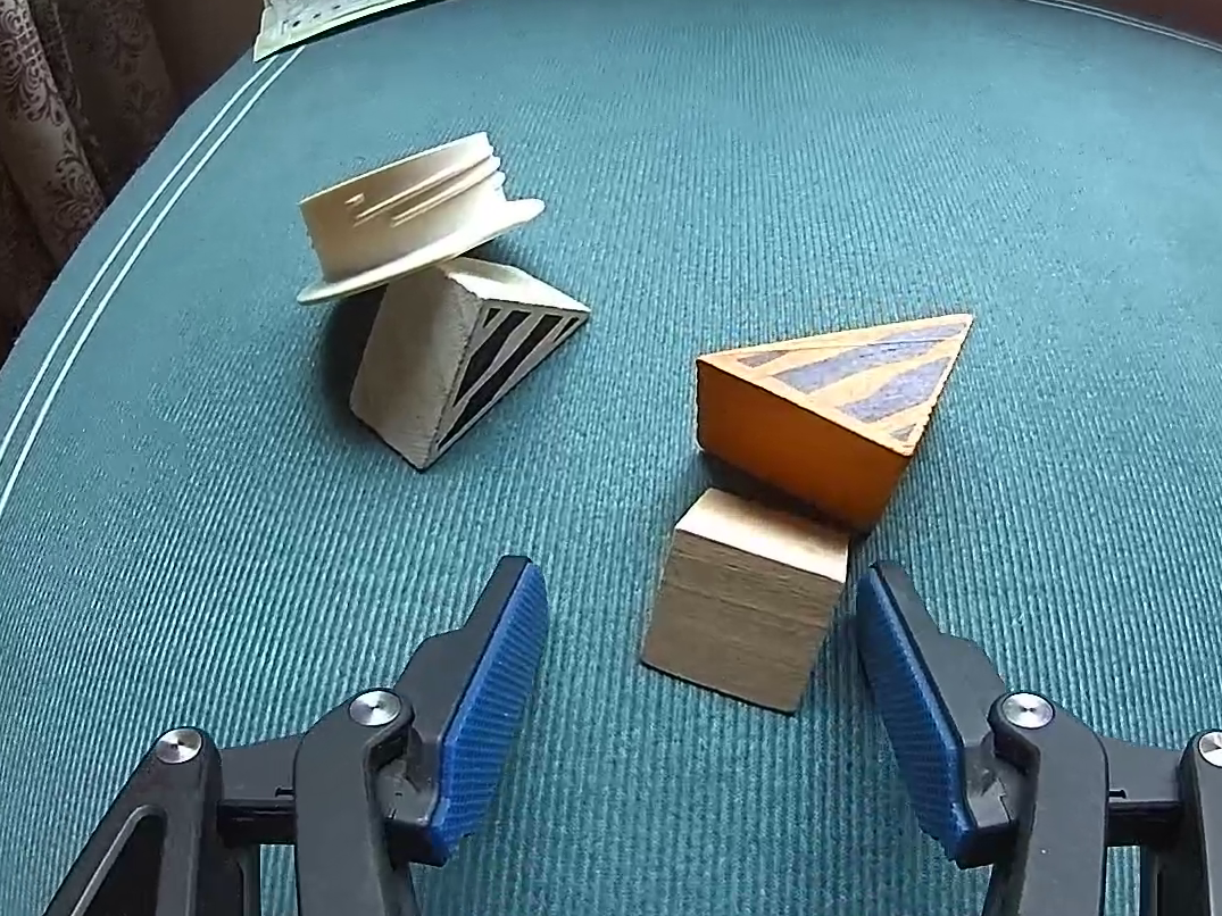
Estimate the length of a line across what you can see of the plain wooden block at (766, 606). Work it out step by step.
Real span ≈ 3.0 cm
Edges: (662, 570), (830, 629)
Span in pixels = √((830 - 662)² + (629 - 570)²) = 178 px
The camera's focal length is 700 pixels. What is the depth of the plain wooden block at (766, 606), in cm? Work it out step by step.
Distance = focal length · real span / span in pixels = 700 · 3.0 / 178 = 11.8 cm
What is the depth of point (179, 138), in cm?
24.0
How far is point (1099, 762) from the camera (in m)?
0.06
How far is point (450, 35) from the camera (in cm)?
28.3
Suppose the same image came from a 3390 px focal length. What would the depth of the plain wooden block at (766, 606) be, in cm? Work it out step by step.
Distance = focal length · real span / span in pixels = 3390 · 3.0 / 178 = 57.1 cm
